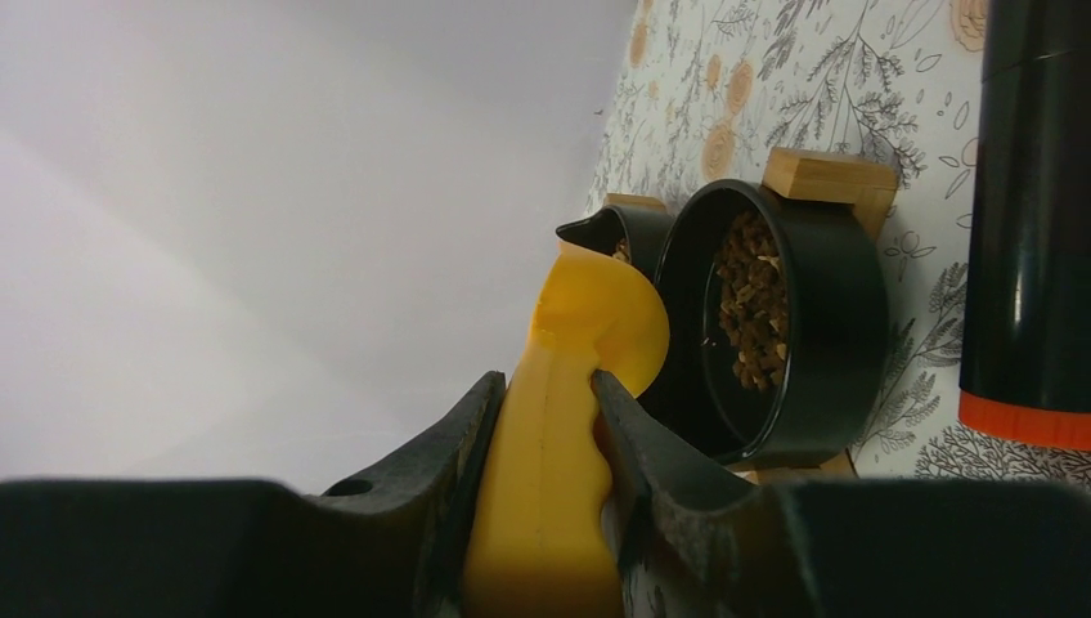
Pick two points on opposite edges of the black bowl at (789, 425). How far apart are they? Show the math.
Real size ≈ 10.0 cm
Edge pixels: (753, 465), (785, 199)
Apparent size = √((785 − 753)² + (465 − 199)²) = 268 px
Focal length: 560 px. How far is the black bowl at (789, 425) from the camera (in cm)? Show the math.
Depth = focal length × real size / apparent size = 560 × 10.0 / 268 = 20.9 cm
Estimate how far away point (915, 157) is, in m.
0.21
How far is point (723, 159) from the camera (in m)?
0.34
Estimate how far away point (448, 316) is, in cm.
78.8
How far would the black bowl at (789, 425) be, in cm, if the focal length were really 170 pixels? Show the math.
Depth = focal length × real size / apparent size = 170 × 10.0 / 268 = 6.3 cm
